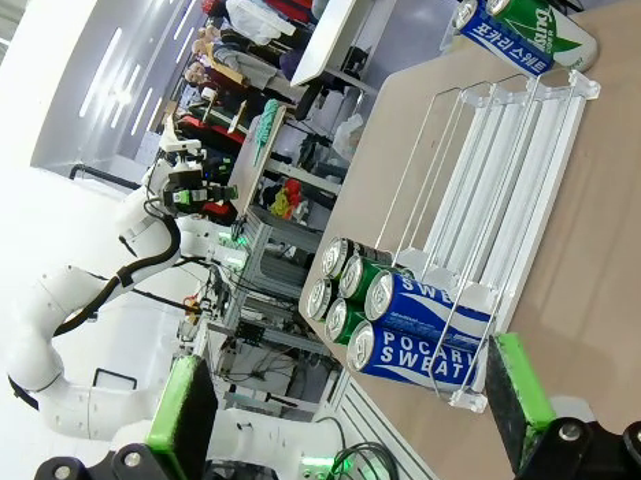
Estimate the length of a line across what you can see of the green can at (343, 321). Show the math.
Actual span ≈ 4.6 cm
Opposite edges: (334, 342), (351, 305)
Span in the image = √((351 − 334)² + (342 − 305)²) = 41 px
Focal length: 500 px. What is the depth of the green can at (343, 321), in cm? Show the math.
Depth = focal length × actual span / span in the image = 500 × 4.6 / 41 = 56.1 cm
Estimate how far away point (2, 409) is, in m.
2.731
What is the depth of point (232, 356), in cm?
319.6
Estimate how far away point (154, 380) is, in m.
2.417
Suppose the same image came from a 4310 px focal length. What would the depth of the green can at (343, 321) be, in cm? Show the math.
Depth = focal length × actual span / span in the image = 4310 × 4.6 / 41 = 483.6 cm
